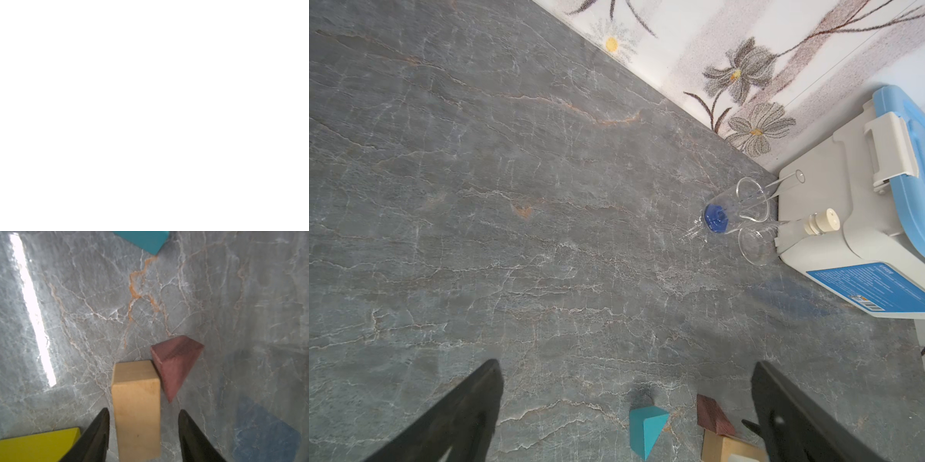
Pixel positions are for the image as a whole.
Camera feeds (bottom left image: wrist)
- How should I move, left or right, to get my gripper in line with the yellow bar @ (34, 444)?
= left
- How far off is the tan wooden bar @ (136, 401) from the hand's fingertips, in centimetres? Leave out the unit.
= 2.4
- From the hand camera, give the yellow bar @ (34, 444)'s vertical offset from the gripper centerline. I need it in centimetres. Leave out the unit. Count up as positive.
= -1.8
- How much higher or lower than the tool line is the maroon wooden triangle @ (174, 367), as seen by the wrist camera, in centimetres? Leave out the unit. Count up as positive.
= +4.0
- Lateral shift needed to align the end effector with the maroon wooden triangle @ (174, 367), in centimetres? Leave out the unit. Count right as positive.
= +1.9
